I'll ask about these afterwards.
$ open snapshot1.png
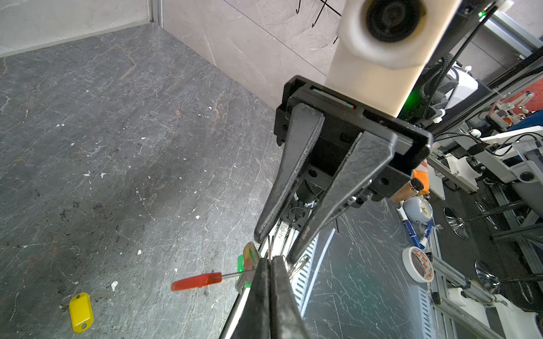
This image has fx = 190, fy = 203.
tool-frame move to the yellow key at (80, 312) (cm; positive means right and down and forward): [-27.7, 22.5, 9.8]
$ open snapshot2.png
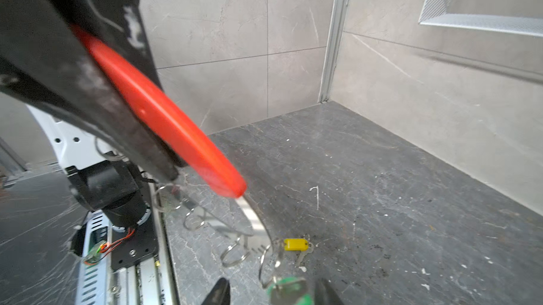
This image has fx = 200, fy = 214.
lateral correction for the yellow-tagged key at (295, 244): right
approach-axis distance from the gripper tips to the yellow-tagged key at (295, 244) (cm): 21.2
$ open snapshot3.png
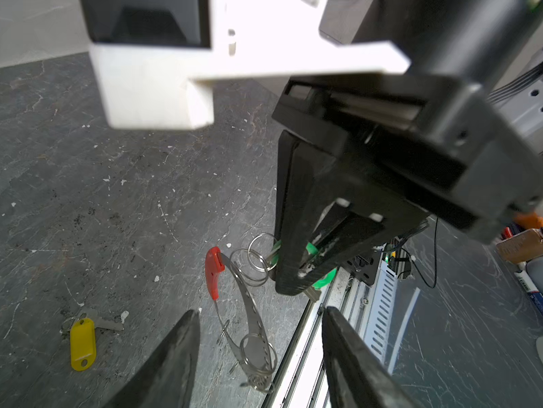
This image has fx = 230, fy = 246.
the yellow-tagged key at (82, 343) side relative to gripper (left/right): left
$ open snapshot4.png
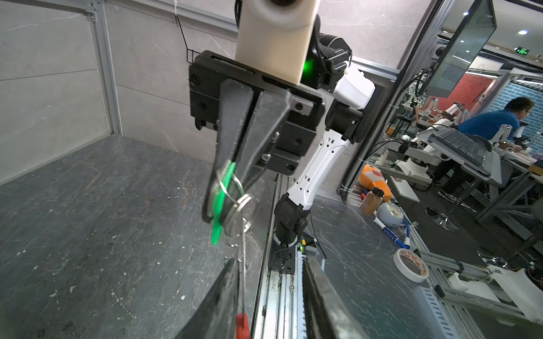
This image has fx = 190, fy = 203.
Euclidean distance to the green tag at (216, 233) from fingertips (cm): 3.2
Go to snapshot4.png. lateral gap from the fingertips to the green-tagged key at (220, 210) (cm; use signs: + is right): -2.4
